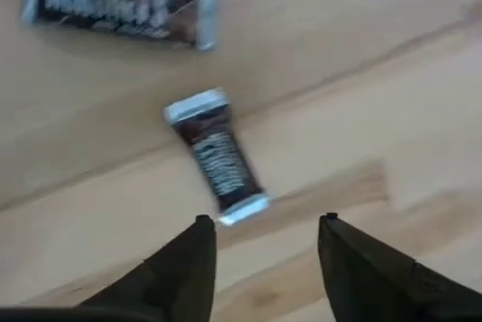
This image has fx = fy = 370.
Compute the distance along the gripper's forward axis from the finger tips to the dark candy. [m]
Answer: 0.090
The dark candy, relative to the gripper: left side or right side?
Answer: left
